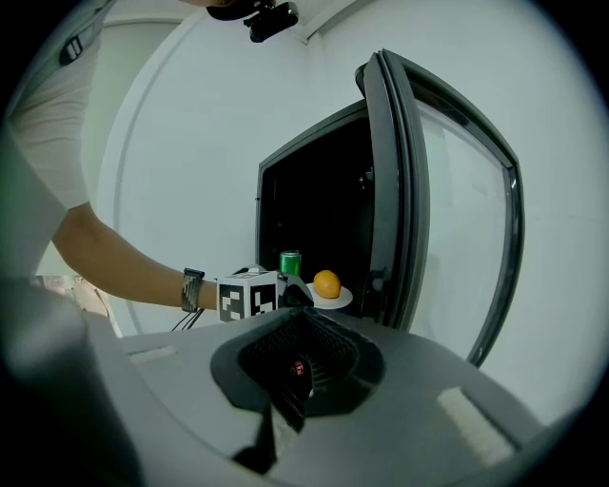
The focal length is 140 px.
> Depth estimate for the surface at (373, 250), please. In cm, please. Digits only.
11.5
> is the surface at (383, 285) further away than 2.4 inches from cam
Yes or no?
yes
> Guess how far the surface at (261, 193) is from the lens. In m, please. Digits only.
0.380
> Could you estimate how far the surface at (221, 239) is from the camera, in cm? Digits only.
56.7
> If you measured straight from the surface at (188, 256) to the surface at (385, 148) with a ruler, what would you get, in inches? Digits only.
26.9
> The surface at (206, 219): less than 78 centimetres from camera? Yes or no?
yes
